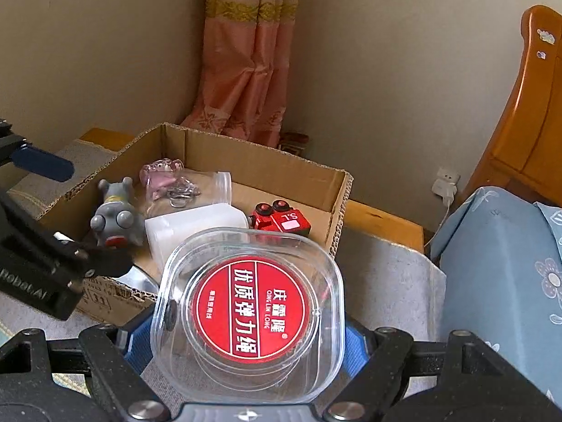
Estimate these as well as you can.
- To move the grey toy animal closer to the middle of the picture, which way would it have to go, right or left?
- right
- One statement says the grey toy animal is right of the image centre; another says it is left. Which should be rejected, the second or the first?
- the first
